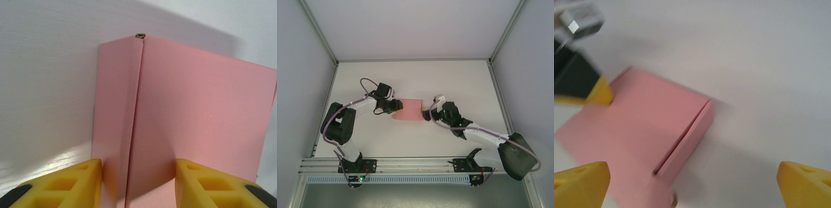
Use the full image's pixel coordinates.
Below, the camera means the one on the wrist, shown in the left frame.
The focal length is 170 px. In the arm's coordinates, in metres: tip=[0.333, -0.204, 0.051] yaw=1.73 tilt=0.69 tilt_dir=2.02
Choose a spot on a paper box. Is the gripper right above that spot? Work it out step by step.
Paper box: at (194, 112)
Going straight down, the gripper lands at: (140, 167)
Error right in the picture ≈ 0.034 m
Error up in the picture ≈ 0.026 m
Picture right, in the arm's axes = (cos(yaw), sin(yaw)) = (cos(1.73), sin(1.73)) = (-0.159, 0.987)
Picture up, in the arm's axes = (-sin(yaw), cos(yaw)) = (-0.987, -0.159)
Move = error right × picture right + error up × picture up = 0.034 × (-0.159, 0.987) + 0.026 × (-0.987, -0.159) = (-0.031, 0.029) m
Goal = tip + move = (0.333, -0.204) + (-0.031, 0.029) = (0.302, -0.175) m
Distance to move = √((-0.031)² + 0.029²) = 0.042 m
Lined up (within 0.02 m)? 0.042 ≥ 0.02, so no
